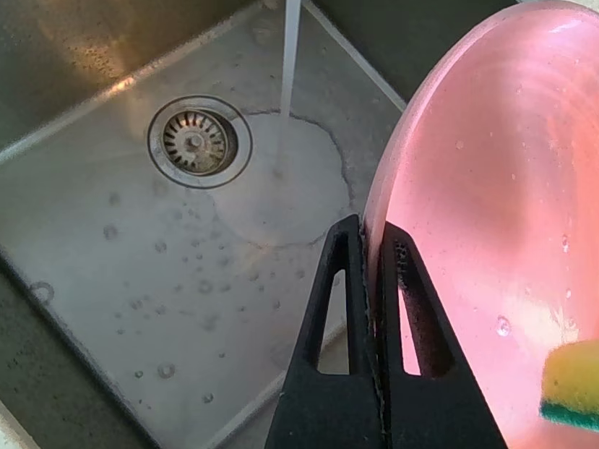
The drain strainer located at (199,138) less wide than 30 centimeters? yes
